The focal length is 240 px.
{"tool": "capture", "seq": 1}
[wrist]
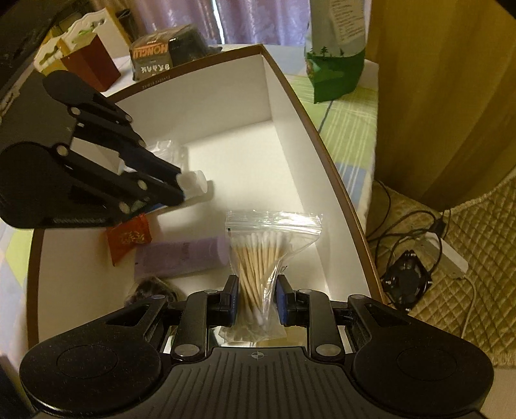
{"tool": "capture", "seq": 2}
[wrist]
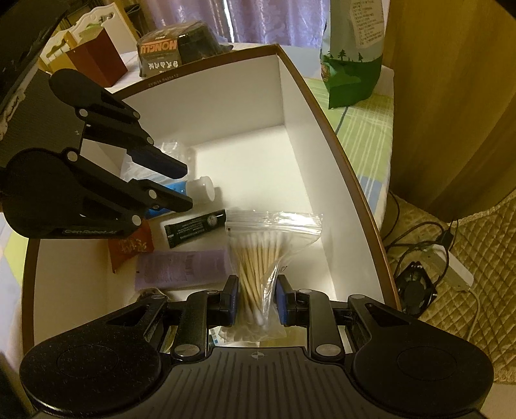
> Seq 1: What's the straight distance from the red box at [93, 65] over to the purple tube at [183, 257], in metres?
0.537 m
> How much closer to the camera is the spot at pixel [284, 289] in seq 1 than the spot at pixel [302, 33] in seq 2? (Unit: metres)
0.915 m
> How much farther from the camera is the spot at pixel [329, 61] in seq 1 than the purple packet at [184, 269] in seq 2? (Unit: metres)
0.047 m
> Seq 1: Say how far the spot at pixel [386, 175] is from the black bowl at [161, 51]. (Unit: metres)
0.699 m
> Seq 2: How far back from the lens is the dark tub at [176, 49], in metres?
0.329 m
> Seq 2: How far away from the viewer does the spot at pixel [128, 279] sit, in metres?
0.234 m
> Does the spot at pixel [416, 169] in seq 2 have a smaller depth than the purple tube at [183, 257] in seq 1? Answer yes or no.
no
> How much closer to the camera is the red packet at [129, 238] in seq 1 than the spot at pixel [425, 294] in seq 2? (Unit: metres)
0.209 m
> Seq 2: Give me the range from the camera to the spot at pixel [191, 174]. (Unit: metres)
0.282 m
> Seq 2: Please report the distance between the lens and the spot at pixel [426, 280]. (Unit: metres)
0.455 m
